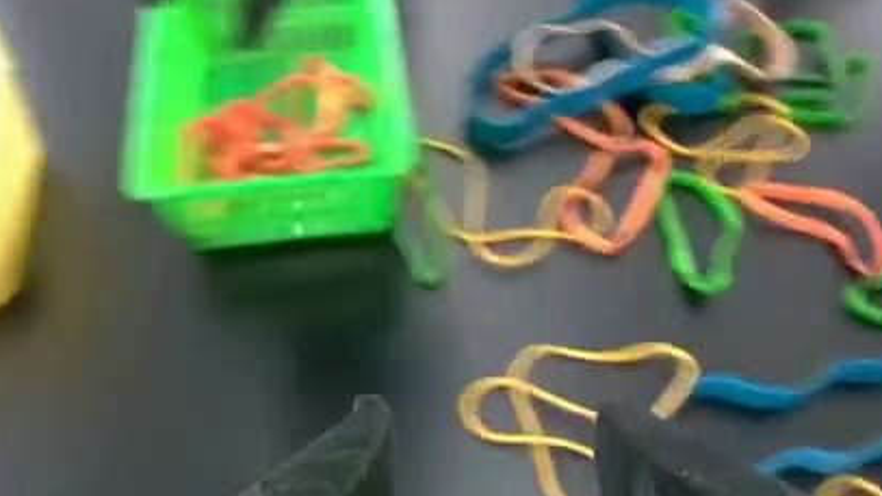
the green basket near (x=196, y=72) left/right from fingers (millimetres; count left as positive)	+133
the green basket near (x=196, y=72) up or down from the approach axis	up
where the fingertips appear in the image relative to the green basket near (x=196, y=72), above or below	below
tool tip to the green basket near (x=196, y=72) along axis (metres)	0.277
